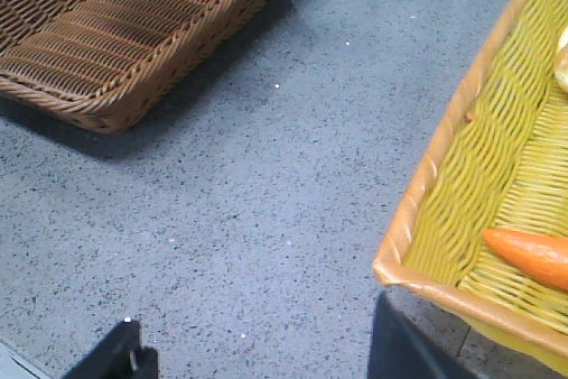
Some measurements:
Prompt: What's the distance to the yellow basket located at (x=517, y=158) from the camera position?
Response: 378 mm

Prompt: How far do I need to slide sideways to line up with the yellow basket located at (x=517, y=158)?
Response: right: 178 mm

